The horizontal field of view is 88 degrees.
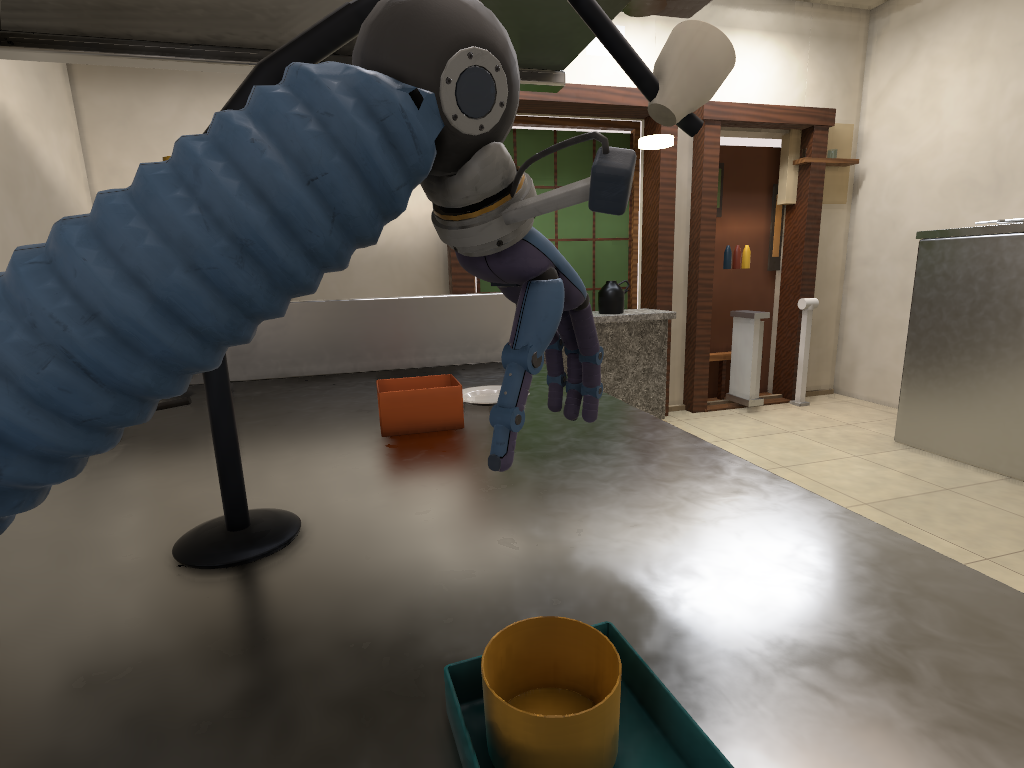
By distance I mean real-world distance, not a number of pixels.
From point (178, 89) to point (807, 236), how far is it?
5082mm

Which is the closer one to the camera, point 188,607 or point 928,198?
point 188,607

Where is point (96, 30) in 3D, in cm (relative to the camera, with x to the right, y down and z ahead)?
(-156.7, -133.4, 199.0)

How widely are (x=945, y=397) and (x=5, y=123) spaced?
5680mm

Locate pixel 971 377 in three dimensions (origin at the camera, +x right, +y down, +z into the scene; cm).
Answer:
(292.0, -4.1, 335.2)

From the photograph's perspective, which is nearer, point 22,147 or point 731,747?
point 731,747

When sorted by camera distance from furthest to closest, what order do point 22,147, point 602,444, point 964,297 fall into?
point 964,297 > point 22,147 > point 602,444

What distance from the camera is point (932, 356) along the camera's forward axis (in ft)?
11.724

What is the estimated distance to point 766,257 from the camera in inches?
202.07

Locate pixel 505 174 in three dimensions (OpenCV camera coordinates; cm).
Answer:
(-0.3, -11.2, 28.2)

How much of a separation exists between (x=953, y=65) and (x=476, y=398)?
493.9 cm

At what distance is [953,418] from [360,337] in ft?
12.417

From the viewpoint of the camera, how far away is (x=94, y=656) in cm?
59.8

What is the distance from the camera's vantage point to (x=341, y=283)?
3.956 metres

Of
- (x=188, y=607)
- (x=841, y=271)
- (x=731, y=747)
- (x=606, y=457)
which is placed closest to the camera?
(x=731, y=747)

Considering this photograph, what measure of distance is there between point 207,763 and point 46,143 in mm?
3869

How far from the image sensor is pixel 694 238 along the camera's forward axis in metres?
4.581

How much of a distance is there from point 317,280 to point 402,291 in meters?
3.952

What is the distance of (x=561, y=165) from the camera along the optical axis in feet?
14.558

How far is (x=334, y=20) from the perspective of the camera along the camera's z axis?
2.429ft

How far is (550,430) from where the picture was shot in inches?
54.86

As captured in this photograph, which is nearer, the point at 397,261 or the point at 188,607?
the point at 188,607

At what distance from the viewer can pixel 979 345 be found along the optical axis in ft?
10.803
